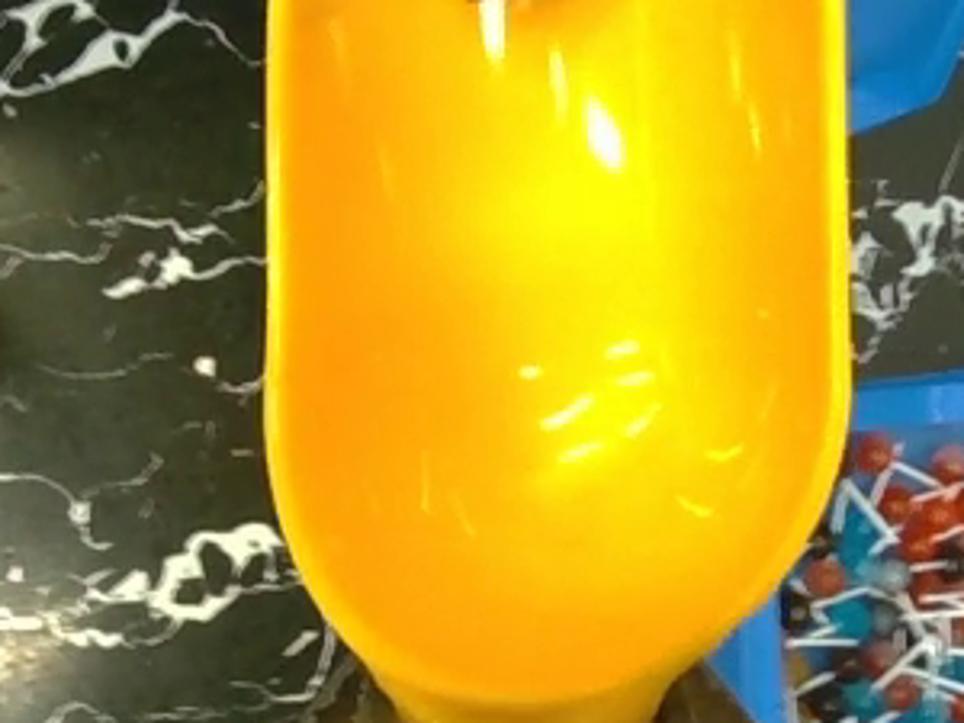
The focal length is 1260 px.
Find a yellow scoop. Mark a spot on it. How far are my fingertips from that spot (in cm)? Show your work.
Where the fingertips would meet: at (534, 666), depth ≈ 14.9 cm
Yellow scoop: at (560, 297), depth ≈ 12.7 cm
Ahead = object depth - fingertip depth = 12.7 - 14.9 = -2.2 cm
Right of the fingertips ≈ 0.3 cm
Down from the fingertips ≈ -4.0 cm
Total distance = √(ahead² + right² + down²) = √((-2.2)² + 0.3² + (-4.0)²) = 4.6 cm
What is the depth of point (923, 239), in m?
0.470
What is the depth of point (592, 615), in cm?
11.5
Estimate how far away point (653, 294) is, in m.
0.125
